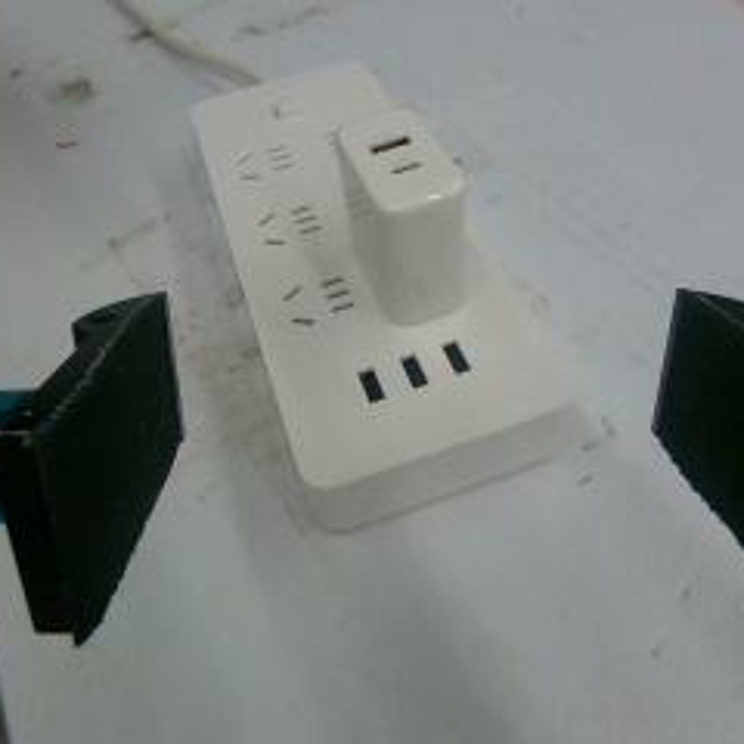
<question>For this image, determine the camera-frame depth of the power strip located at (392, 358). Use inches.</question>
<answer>Roughly 8.3 inches from the viewpoint.</answer>
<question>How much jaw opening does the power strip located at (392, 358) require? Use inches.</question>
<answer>Something like 3.2 inches.</answer>
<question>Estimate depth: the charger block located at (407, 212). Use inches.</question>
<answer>The charger block located at (407, 212) sits about 7.2 inches away.</answer>
